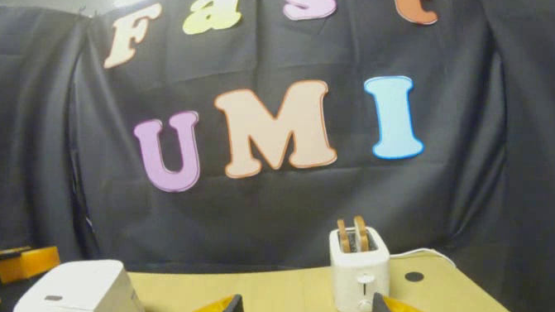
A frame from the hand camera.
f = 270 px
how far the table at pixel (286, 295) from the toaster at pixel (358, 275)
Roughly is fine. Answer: 25 centimeters
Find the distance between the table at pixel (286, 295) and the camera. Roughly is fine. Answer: 60 centimeters
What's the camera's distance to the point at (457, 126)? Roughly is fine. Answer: 74 centimeters
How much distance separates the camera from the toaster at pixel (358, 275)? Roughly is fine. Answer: 46 centimeters
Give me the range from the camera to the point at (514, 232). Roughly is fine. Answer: 60 centimeters
